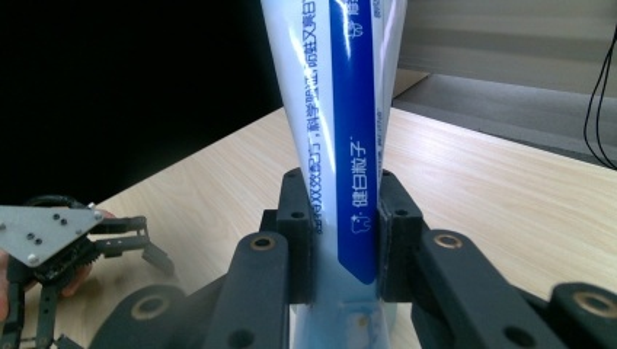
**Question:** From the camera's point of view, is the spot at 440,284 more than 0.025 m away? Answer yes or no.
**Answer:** Yes

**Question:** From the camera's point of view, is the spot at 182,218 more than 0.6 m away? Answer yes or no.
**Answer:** No

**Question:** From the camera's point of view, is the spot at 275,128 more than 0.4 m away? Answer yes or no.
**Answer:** Yes

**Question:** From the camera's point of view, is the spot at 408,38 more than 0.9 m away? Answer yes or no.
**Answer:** Yes

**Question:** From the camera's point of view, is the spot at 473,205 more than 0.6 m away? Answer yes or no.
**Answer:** No

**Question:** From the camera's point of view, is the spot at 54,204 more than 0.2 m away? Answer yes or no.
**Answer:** Yes

